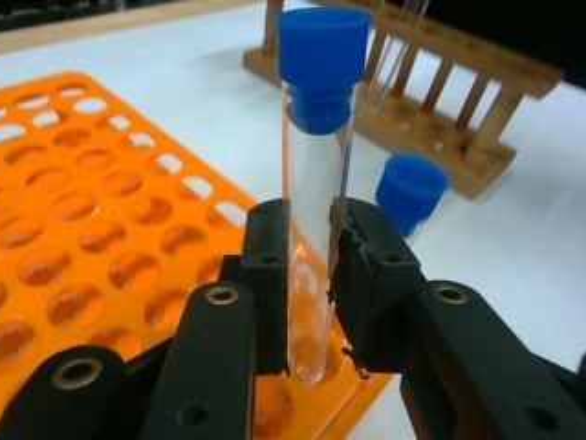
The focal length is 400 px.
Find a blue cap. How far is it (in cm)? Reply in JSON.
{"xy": [412, 186], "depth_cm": 9.9}
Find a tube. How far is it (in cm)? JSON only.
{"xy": [325, 32], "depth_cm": 5.7}
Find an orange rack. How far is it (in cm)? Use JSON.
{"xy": [63, 220], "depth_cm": 16.0}
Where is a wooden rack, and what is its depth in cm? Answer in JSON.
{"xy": [407, 125], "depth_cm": 31.2}
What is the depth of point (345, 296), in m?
0.088
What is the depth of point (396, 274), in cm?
7.3
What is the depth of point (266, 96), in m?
0.346
